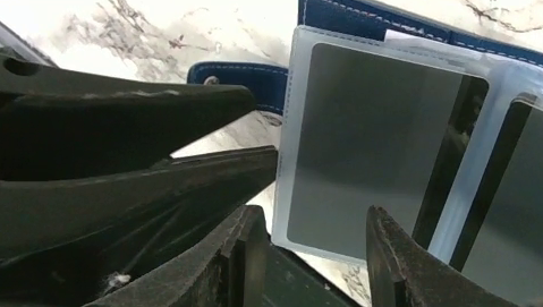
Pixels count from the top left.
Q: Seen from the camera, which is farther off, the spot at pixel [35, 223] or the spot at pixel [166, 125]? Return JSON.
A: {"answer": "spot at pixel [166, 125]"}
Q: Check which of the spot at pixel [143, 60] and the spot at pixel [217, 108] is farther from the camera. Return JSON.
A: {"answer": "spot at pixel [143, 60]"}
Q: distance from camera to the spot at pixel [526, 178], in centimetres? Return JSON.
A: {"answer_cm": 13.9}
